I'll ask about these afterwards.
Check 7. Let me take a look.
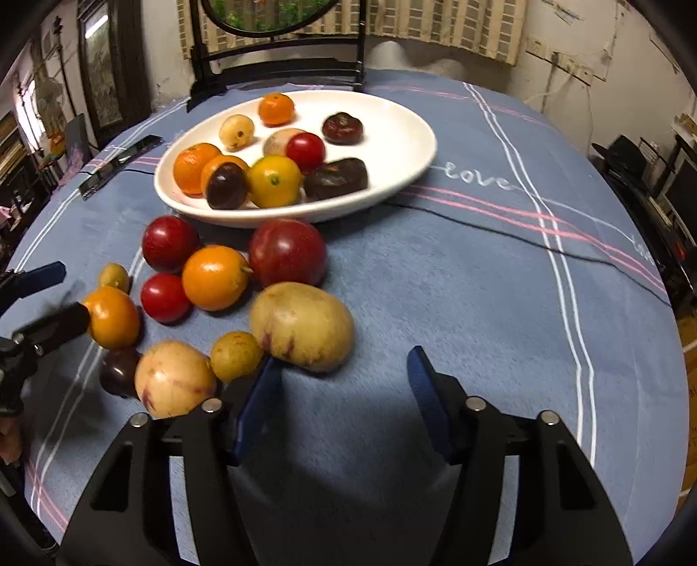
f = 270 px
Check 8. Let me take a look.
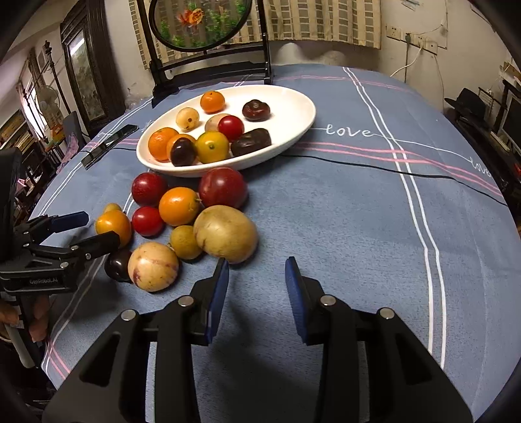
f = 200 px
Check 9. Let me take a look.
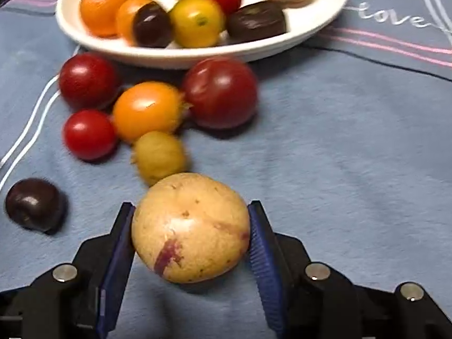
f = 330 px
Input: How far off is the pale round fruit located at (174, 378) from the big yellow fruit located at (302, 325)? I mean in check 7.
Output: 6.0 centimeters
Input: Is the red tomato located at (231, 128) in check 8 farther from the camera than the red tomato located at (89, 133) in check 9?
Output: Yes
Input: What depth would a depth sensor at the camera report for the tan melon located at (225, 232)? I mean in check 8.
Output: 12.3 centimeters
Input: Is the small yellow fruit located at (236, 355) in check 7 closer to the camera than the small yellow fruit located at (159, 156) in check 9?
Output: Yes
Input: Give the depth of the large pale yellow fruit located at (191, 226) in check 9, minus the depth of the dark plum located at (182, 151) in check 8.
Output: -7.9 centimeters
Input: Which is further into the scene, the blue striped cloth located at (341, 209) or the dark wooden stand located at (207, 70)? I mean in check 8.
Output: The dark wooden stand
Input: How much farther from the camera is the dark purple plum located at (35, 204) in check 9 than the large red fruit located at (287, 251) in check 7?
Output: 2.2 centimeters
